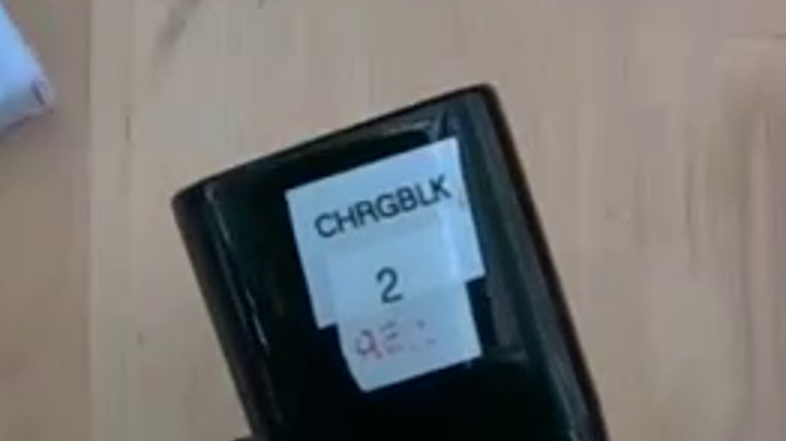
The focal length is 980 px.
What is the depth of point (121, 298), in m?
0.16
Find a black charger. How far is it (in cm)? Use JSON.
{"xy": [364, 238], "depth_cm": 8.5}
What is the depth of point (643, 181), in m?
0.17
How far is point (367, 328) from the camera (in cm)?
8.6
